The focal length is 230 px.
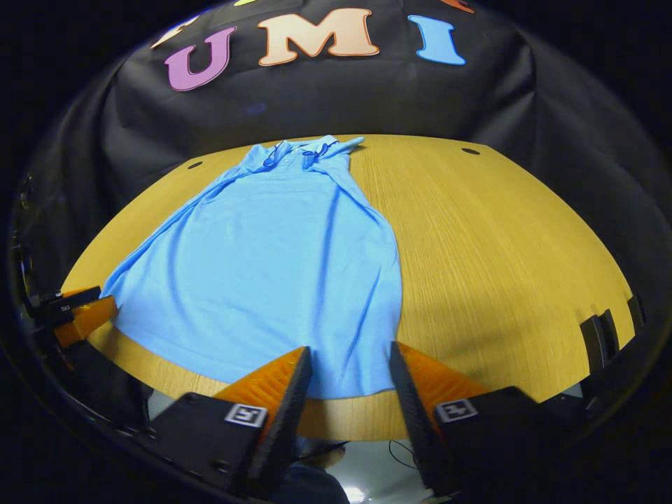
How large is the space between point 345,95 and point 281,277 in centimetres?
63.5

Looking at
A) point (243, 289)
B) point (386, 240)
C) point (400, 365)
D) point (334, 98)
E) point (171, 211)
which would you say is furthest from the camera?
point (334, 98)

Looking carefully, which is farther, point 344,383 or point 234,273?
point 234,273

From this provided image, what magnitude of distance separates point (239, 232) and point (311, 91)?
567mm

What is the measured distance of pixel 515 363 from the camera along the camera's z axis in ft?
0.372

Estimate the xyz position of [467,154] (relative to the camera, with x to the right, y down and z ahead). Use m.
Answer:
(0.342, -0.297, 0.461)

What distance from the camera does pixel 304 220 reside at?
26.8 centimetres

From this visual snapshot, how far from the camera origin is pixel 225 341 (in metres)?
0.157

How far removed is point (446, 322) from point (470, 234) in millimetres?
134

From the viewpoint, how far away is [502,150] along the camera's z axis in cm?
57.4

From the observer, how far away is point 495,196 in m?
0.294

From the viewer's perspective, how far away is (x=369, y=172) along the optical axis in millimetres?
367

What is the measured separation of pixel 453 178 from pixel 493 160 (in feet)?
0.841

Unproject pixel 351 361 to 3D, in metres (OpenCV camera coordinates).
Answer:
(0.010, 0.087, 0.139)

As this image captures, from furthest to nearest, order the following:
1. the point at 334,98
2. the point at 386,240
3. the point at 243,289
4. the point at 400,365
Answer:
the point at 334,98 > the point at 386,240 > the point at 243,289 > the point at 400,365

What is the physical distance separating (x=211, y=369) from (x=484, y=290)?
0.828 feet

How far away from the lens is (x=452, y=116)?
52.0 cm

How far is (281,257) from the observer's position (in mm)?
225

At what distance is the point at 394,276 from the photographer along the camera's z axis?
0.192 meters

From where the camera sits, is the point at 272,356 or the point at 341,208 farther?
the point at 341,208

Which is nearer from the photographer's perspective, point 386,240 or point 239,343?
point 239,343

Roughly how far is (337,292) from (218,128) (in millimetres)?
771

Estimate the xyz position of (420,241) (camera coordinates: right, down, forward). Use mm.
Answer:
(89, -13, 225)
